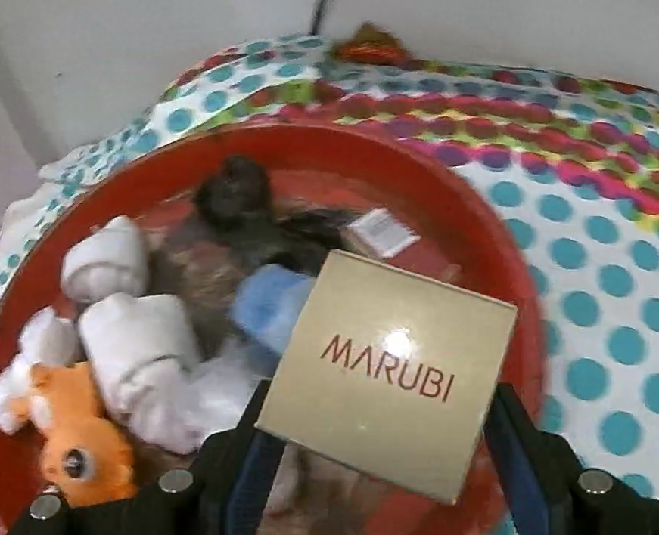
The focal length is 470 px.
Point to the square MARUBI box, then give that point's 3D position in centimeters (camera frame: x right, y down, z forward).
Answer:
(393, 375), at (1.2, 2.1, 8.9)

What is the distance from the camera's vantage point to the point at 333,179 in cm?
32.1

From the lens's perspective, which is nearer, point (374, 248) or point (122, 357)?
point (122, 357)

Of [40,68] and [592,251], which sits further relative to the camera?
[40,68]

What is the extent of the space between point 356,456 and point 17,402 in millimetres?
213

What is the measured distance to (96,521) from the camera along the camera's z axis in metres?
0.069

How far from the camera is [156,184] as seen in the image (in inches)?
13.01

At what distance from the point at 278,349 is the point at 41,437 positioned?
175mm

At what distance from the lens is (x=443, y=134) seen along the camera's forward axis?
342 mm

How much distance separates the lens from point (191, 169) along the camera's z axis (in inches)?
13.09

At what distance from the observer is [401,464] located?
8.2 cm

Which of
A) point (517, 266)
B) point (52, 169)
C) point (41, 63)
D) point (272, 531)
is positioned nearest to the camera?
point (272, 531)

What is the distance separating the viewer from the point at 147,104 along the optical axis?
0.601 meters

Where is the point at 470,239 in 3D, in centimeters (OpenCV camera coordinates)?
(7.7, -1.6, 24.6)

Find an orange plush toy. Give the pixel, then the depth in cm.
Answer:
(79, 425), 19.0 cm

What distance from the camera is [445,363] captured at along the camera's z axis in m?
0.088

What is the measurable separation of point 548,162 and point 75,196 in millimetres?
629

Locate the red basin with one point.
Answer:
[468, 197]

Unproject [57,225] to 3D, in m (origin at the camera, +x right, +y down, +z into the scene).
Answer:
(-0.197, -0.029, 0.293)
